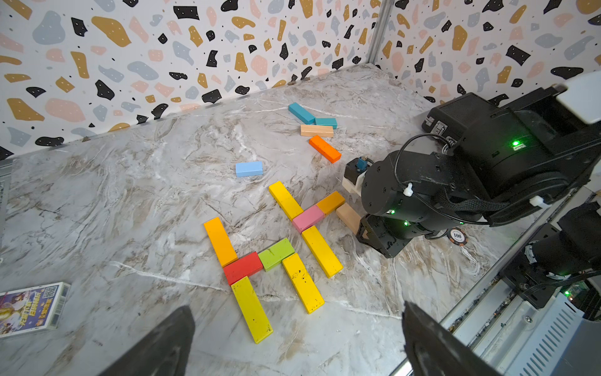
### Could you estimate how far pixel [539, 298] is from the camera (centimetres)? Number only.
36.0

### Order pixel [505, 147] and pixel [480, 326] by distance to the camera: which is closest?
pixel [505, 147]

### When you look at this photo, can you tell me which of the two, pixel [268, 149] or pixel [339, 241], is positioned farther away from the camera that took it?
pixel [268, 149]

### Work out which of pixel [218, 152] and pixel [272, 88] is closer to the camera.
pixel [218, 152]

